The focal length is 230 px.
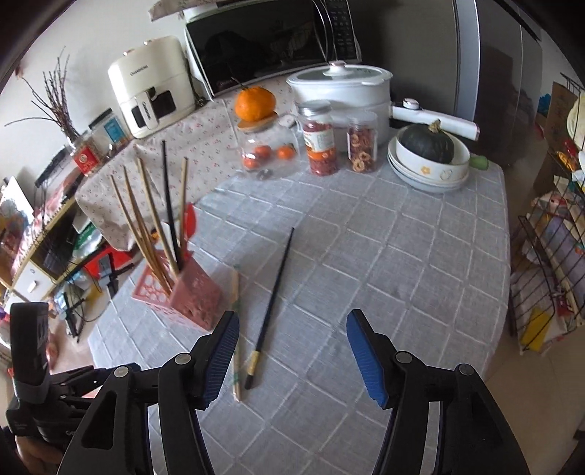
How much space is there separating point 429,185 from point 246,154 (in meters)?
0.348

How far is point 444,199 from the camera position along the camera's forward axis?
336 millimetres

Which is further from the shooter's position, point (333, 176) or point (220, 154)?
point (220, 154)

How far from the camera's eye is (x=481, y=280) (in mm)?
244

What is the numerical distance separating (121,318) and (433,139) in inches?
25.71

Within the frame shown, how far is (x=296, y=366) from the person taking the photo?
0.248 m

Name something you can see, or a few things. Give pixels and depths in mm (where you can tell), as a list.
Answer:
- dark squash [428, 146]: 290 mm
- gold band [253, 362]
- pink perforated basket [183, 292]: 236 mm
- white pot [340, 84]: 312 mm
- wire rack [548, 256]

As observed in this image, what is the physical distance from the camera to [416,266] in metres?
0.285

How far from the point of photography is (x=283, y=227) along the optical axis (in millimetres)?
371

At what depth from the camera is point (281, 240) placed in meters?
0.357

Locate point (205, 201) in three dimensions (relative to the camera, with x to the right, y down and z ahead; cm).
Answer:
(-19.7, -12.3, 46.4)

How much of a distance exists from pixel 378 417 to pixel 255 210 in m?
0.382

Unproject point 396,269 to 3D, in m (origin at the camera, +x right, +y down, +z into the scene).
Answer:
(0.142, 0.017, 0.290)

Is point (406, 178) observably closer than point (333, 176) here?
Yes

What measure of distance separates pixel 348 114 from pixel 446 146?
183mm

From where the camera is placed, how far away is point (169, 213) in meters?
0.194

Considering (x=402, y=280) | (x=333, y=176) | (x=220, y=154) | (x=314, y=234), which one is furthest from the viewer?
(x=220, y=154)

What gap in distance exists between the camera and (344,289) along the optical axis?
291 millimetres
